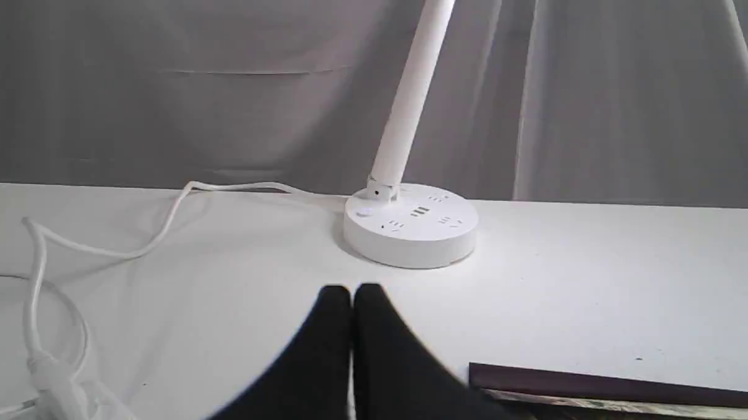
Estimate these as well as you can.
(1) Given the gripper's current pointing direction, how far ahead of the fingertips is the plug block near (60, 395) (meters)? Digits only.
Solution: 0.154
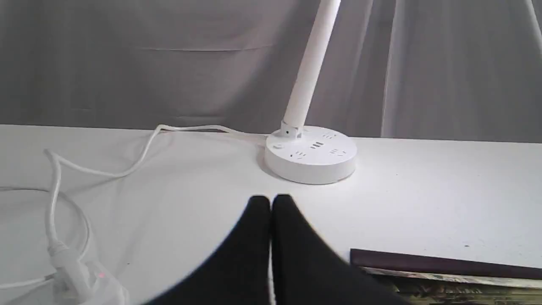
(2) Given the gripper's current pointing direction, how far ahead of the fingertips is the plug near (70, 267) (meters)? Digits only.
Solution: 0.156
